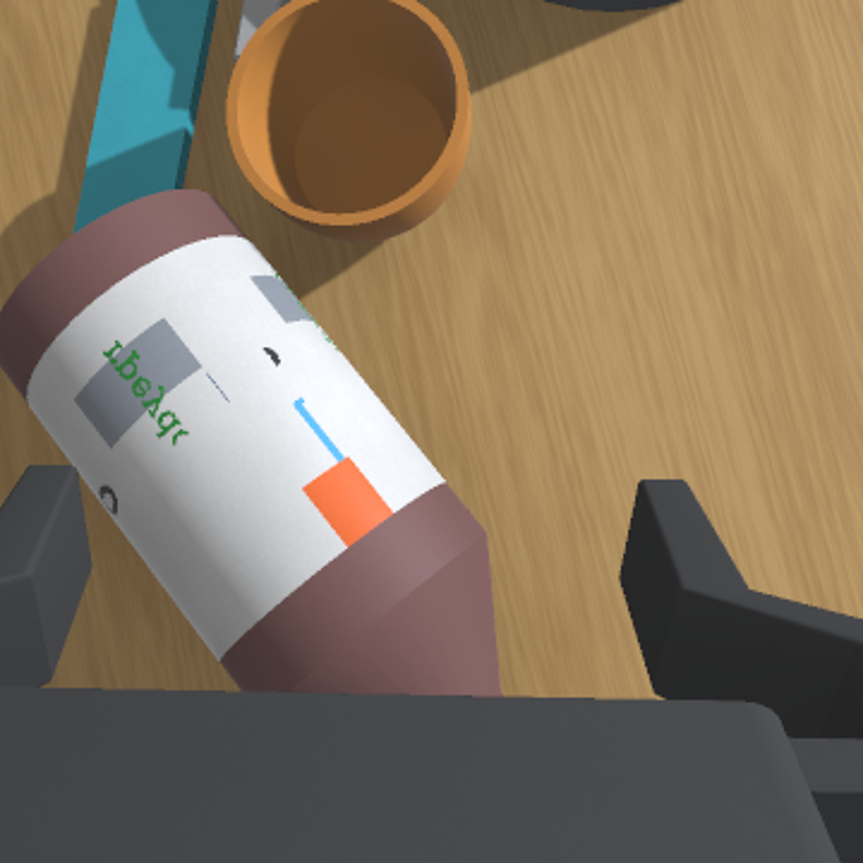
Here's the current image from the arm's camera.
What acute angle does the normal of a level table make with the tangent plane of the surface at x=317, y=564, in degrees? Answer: Approx. 82°
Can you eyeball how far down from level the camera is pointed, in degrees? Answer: Approx. 83°
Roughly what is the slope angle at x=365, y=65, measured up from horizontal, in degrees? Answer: Approx. 70°
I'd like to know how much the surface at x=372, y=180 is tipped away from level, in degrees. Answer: Approx. 0°
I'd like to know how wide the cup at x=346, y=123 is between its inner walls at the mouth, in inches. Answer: Approx. 2 in
